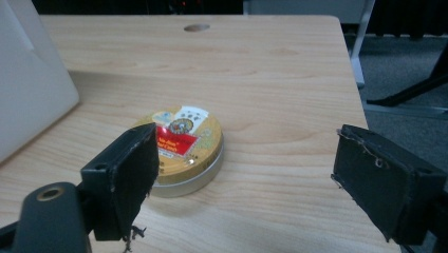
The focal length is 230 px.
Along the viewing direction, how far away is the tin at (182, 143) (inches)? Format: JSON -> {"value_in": 6.1}
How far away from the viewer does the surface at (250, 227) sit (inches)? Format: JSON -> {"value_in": 5.2}
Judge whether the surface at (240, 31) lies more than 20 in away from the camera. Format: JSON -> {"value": false}
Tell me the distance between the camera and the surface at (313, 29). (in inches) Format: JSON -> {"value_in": 14.9}
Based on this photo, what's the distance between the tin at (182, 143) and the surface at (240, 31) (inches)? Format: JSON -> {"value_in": 12.0}
